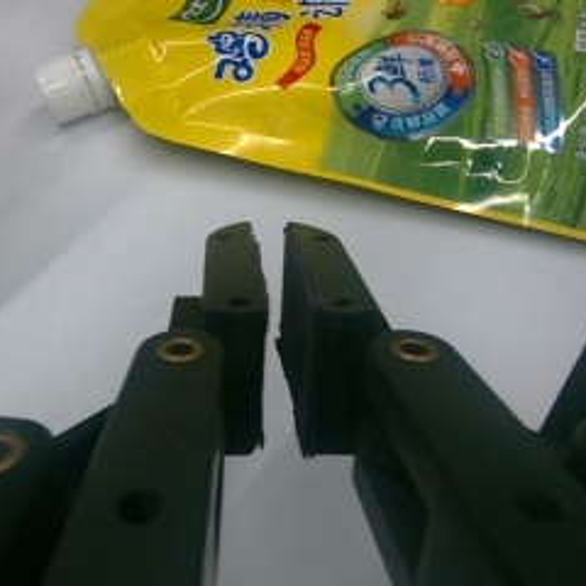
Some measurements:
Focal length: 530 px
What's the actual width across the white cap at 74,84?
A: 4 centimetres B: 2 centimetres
B
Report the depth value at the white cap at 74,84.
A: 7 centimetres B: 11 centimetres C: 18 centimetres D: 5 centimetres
C
